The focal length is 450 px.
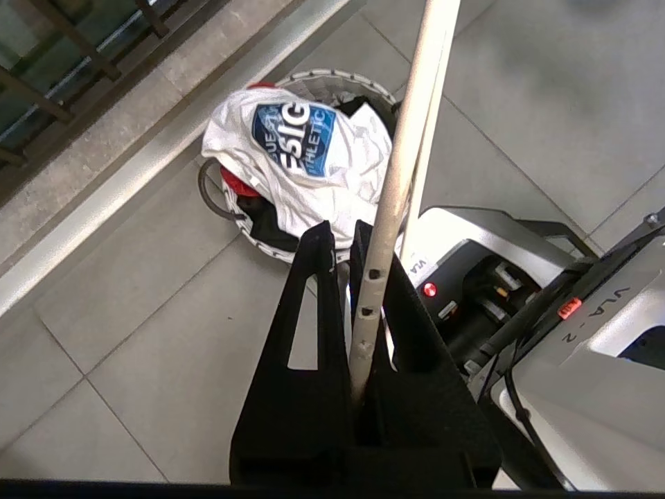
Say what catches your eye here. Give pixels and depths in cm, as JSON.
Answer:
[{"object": "tiled floor", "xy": [148, 326], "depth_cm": 119.0}]

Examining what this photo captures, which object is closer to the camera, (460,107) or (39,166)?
(39,166)

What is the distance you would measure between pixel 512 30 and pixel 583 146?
1.190ft

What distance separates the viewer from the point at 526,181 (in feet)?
3.93

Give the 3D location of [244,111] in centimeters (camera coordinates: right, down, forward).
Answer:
(-15.7, -24.2, 78.6)

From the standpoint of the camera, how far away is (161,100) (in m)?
0.94

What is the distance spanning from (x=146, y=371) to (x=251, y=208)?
0.61 metres

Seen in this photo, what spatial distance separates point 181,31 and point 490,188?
0.83 metres

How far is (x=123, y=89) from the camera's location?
3.014ft

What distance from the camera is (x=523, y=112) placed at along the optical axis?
1.21 m

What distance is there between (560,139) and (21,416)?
162.7 centimetres

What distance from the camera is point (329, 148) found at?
2.611ft

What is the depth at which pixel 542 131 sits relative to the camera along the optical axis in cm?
120.7

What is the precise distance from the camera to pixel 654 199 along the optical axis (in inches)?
46.72

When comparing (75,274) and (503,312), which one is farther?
(75,274)

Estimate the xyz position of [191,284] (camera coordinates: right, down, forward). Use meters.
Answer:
(-0.385, 0.095, 1.197)

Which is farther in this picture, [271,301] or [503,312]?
[271,301]

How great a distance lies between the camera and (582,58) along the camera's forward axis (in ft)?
4.03
